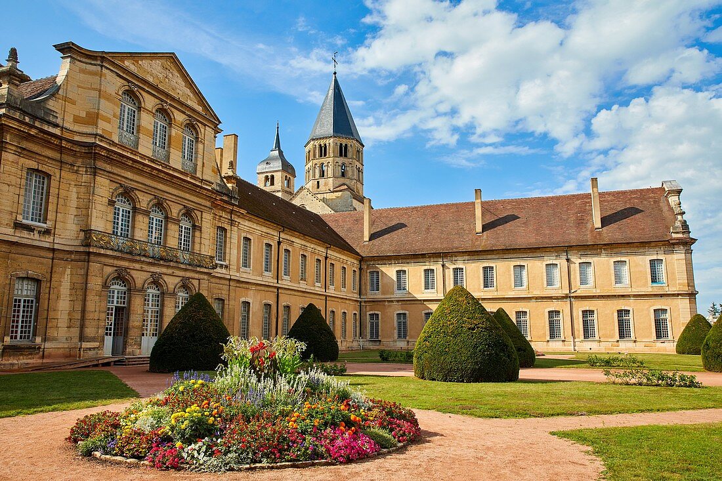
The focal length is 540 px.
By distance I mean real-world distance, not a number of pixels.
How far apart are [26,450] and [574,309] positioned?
3124 cm

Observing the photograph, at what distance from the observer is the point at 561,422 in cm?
830

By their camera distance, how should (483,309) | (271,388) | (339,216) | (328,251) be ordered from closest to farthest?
(271,388) → (483,309) → (328,251) → (339,216)

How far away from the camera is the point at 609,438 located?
7.01 m

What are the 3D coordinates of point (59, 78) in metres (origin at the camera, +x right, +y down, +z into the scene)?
(-9.40, -5.05, 16.94)

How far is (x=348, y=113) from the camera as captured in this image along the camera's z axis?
214 feet

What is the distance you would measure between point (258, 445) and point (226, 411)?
0.83m

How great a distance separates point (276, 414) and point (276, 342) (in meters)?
1.86

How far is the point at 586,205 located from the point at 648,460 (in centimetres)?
3151

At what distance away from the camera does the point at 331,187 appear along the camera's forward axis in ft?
198

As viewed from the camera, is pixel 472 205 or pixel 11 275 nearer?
pixel 11 275

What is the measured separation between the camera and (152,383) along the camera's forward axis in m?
12.4

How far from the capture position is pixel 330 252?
33219mm

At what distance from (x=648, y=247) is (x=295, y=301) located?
67.7 feet

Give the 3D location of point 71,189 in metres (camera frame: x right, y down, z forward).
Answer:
(-8.88, -1.55, 16.66)

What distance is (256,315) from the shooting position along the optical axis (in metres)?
25.7

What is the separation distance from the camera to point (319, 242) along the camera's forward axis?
31.5 metres

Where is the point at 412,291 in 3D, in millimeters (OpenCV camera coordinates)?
(3401, 3379, 35875)

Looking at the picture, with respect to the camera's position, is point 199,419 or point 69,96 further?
point 69,96

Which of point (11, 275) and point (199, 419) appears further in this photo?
point (11, 275)

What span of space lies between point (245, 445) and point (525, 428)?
13.6 ft

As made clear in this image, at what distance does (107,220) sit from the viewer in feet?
57.4

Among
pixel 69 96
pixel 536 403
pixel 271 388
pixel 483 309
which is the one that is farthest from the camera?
pixel 69 96
